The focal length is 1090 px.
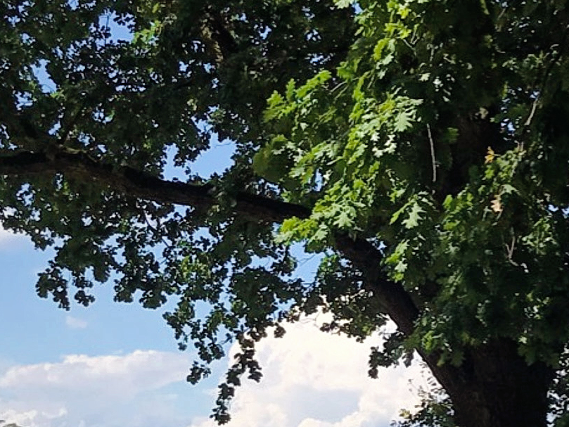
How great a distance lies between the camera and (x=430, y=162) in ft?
24.6

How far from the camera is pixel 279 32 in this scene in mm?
12346

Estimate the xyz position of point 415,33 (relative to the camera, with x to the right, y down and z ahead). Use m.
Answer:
(0.85, -1.16, 7.08)

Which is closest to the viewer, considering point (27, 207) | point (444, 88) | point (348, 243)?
point (444, 88)

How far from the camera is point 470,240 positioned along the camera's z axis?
713cm

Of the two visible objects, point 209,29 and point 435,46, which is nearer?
point 435,46

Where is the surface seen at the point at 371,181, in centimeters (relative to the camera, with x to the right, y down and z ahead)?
(56, -20, 698)

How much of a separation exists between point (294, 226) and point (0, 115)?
612cm

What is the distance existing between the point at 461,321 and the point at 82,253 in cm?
762

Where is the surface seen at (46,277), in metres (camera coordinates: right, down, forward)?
(-3.30, 0.90, 15.49)

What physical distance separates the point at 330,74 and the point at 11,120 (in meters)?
5.52

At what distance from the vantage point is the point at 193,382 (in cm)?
1623

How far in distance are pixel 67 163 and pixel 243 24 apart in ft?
8.33

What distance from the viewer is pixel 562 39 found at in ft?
25.4

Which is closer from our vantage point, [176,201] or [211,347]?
[176,201]

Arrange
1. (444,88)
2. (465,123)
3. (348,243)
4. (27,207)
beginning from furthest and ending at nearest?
(27,207), (348,243), (465,123), (444,88)

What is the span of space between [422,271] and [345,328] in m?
9.54

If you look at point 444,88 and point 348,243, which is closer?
point 444,88

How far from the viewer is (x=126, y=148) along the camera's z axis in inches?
504

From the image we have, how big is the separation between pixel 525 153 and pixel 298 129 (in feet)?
5.25

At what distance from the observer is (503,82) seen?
25.0ft

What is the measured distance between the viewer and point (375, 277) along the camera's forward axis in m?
11.8

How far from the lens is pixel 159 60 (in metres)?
12.0
